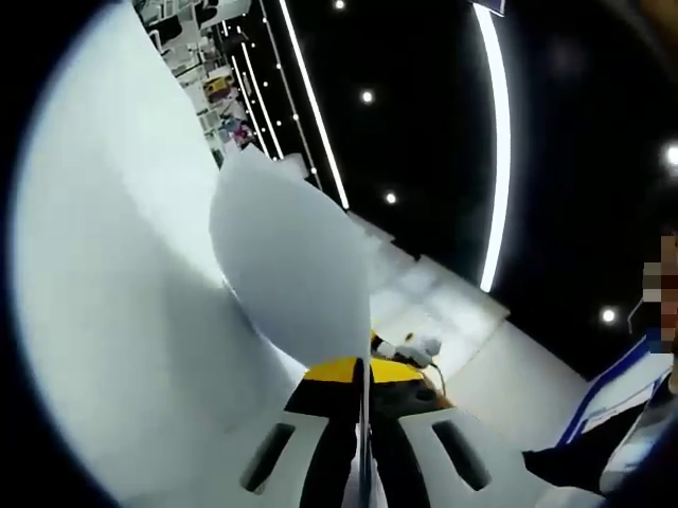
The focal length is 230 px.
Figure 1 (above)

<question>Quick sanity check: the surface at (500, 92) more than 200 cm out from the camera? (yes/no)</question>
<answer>No</answer>
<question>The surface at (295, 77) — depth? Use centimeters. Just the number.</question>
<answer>362</answer>
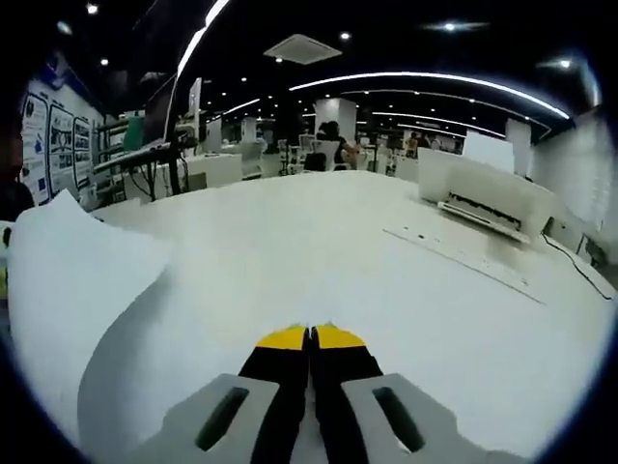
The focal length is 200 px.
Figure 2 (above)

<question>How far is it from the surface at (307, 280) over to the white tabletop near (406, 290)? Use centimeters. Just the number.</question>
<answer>9</answer>
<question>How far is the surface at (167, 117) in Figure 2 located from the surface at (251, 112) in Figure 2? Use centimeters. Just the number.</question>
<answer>547</answer>
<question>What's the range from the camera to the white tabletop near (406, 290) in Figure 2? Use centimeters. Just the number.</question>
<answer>17</answer>
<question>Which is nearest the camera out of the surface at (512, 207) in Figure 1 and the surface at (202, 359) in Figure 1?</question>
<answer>surface at (202, 359) in Figure 1</answer>
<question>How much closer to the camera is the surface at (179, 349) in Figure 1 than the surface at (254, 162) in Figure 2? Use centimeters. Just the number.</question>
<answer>256</answer>
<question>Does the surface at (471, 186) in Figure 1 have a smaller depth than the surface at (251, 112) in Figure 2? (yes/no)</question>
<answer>Yes</answer>
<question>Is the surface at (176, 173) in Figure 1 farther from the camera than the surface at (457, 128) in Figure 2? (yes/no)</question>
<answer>No</answer>
